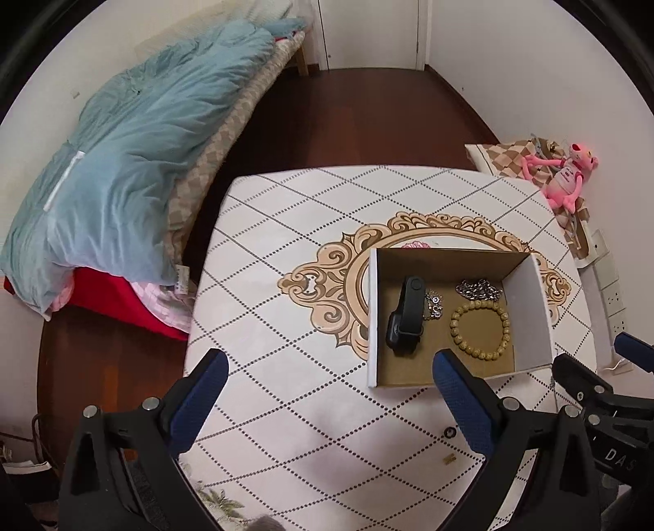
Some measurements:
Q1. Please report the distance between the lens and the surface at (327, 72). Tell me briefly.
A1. 162.5 cm.

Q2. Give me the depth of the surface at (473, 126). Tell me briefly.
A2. Somewhere near 112.1 cm.

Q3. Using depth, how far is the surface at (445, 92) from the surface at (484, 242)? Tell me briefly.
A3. I get 183.2 cm.

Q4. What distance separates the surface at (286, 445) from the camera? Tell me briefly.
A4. It's 21.4 cm away.

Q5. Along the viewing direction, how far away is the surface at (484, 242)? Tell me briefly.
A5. Around 28.9 cm.

